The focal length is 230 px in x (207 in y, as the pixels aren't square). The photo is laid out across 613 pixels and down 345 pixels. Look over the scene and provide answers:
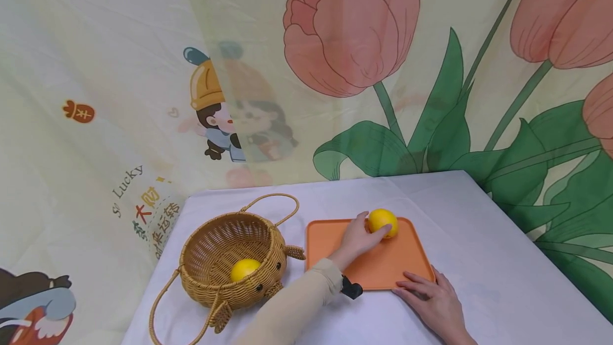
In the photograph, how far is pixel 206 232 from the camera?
59.8 centimetres

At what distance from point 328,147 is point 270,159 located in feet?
0.61

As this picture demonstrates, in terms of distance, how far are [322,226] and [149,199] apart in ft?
1.80

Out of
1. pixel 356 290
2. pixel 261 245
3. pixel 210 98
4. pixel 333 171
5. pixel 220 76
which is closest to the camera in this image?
pixel 356 290

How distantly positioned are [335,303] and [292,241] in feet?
0.66

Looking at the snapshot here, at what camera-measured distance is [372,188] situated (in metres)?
0.82

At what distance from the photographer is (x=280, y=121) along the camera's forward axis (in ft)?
2.07

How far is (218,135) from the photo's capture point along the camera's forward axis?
2.199ft

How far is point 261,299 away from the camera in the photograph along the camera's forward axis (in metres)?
0.49

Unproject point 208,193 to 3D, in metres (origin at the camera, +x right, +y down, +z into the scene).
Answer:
(-0.342, 0.082, 0.821)

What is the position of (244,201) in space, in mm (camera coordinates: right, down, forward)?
(-198, 102, 746)

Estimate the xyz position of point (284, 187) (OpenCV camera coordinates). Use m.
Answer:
(-0.079, 0.060, 0.828)

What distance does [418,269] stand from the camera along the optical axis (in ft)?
1.82

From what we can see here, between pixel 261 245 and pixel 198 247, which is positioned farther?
pixel 261 245

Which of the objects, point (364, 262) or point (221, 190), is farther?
point (221, 190)

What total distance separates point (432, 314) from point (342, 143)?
50.4 cm

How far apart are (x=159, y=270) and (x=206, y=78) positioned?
21.94 inches

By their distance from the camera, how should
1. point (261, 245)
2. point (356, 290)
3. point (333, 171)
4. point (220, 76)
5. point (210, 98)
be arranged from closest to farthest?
point (356, 290) → point (220, 76) → point (210, 98) → point (261, 245) → point (333, 171)

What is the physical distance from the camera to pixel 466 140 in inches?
29.72

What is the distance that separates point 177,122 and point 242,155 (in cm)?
19.7

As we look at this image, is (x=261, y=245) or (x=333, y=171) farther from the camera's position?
(x=333, y=171)

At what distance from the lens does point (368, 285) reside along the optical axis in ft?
1.81

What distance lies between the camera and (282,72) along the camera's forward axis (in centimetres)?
53.0
